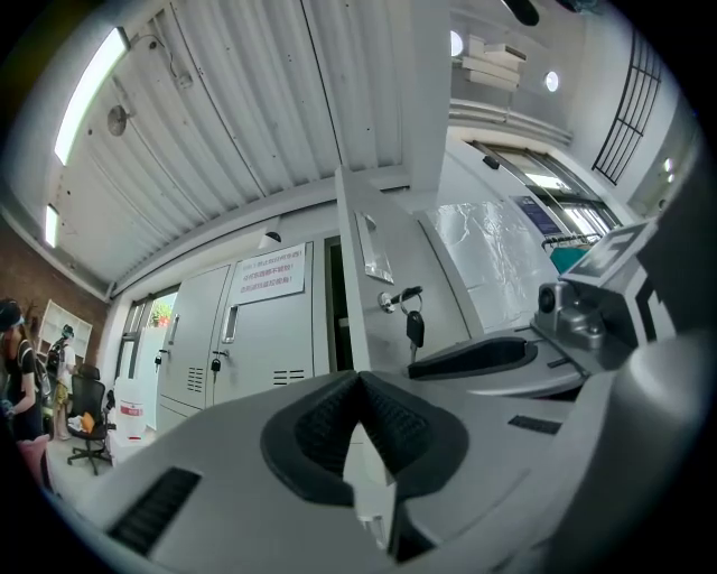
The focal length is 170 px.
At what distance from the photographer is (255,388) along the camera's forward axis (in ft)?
0.90

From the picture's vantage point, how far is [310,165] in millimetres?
1136

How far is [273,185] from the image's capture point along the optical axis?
1223 millimetres

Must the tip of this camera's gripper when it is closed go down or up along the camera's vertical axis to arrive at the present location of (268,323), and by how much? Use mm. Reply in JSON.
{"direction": "down", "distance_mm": 33}

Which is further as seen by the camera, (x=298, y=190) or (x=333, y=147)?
(x=298, y=190)

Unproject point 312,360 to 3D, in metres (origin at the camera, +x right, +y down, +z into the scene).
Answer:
(-0.084, 0.141, 0.291)

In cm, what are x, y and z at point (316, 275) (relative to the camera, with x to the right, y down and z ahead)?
(-9.4, -2.1, 38.1)

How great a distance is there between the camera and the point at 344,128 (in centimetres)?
94.0

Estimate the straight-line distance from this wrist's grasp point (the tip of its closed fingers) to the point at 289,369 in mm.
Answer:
249

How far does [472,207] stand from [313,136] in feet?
3.77

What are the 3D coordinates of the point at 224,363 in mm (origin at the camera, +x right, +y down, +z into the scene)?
(-304, 183, 308)

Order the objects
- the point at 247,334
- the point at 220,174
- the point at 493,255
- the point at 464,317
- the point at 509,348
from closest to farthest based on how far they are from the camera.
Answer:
the point at 509,348, the point at 464,317, the point at 247,334, the point at 493,255, the point at 220,174

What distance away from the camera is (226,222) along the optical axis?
1.22m

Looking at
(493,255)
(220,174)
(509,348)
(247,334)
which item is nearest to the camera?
(509,348)

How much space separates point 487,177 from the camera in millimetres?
1201

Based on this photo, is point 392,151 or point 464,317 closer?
point 464,317

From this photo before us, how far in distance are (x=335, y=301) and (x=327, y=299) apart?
5.0 cm

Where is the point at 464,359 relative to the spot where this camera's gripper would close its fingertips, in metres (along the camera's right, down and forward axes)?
(0.077, 0.006, 0.004)

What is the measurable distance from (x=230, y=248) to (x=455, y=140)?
3.08 metres

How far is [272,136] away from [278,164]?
0.22m

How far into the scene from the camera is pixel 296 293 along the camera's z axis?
368 millimetres

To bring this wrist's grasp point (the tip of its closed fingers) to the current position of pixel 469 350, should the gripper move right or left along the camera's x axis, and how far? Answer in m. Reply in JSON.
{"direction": "right", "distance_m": 0.082}

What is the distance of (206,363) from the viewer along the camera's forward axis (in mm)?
311

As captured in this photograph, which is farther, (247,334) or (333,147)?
(333,147)

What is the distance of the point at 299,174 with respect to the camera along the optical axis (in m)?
1.20

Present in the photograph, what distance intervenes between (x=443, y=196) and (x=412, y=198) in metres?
0.24

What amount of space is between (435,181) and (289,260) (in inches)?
50.26
